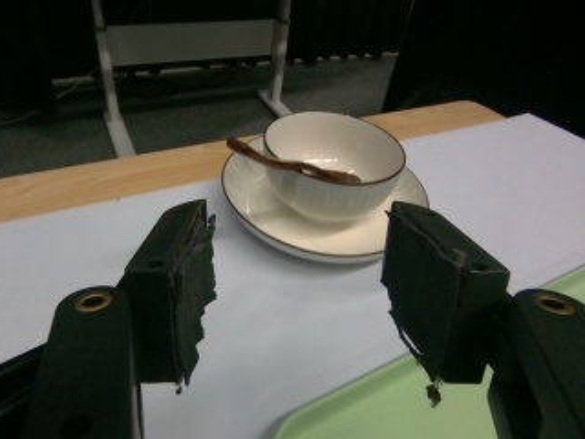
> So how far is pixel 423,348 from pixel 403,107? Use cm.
164.6 centimetres
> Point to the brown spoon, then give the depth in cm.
289,165, 28.4 centimetres
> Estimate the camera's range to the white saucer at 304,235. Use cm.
33.3 centimetres
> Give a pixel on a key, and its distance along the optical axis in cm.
No key visible
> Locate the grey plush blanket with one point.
Grey plush blanket not visible
